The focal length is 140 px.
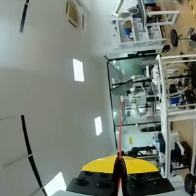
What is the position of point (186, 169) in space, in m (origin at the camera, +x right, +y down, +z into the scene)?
(1.988, 1.704, 2.451)

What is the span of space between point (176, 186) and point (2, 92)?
12.842 feet

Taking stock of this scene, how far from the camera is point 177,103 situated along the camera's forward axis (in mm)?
2849

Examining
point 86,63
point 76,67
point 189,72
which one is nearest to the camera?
point 189,72

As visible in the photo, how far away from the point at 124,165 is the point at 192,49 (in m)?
2.541

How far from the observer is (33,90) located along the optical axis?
6.794 ft

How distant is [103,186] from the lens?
61mm

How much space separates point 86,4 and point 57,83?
3.244 metres

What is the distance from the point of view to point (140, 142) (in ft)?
17.129

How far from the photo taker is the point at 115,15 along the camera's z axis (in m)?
2.139

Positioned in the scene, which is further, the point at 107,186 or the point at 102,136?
the point at 102,136

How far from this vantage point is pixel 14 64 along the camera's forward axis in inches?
66.32

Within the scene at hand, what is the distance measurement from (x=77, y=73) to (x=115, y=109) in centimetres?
278.8

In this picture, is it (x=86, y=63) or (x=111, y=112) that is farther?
(x=111, y=112)

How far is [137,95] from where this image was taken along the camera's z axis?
2860 millimetres

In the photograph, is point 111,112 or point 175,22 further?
point 111,112

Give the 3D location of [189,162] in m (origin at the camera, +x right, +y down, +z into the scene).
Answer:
(1.844, 1.372, 2.224)

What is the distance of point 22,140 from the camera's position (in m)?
1.695

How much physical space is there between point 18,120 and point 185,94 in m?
2.989

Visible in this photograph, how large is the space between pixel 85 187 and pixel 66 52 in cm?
334.4

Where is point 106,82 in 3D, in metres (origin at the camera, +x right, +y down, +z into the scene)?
(0.325, -0.659, 5.781)

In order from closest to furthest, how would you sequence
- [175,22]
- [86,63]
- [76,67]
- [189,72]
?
[189,72], [175,22], [76,67], [86,63]

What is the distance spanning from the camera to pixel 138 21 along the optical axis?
150.69 inches
